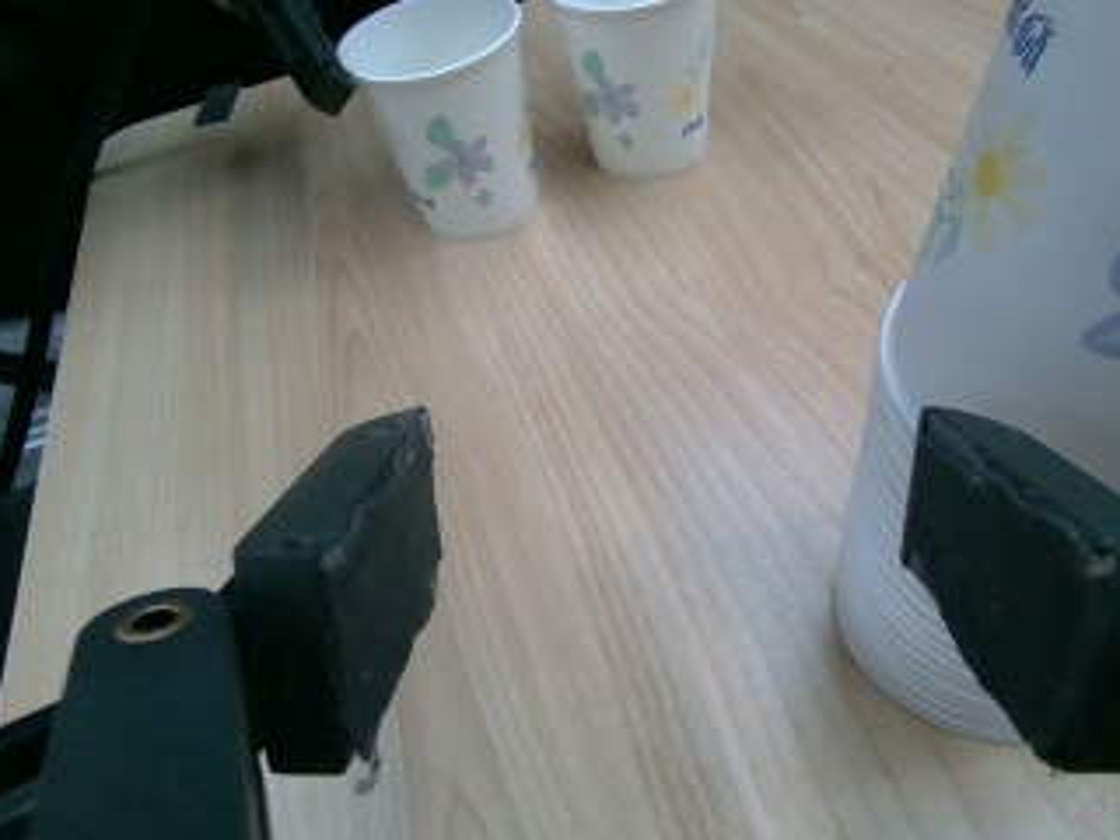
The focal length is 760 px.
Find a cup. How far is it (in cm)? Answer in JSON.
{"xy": [425, 96], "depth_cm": 28.0}
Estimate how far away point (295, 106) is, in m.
0.440
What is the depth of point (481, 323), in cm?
30.0
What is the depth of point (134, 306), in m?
0.341
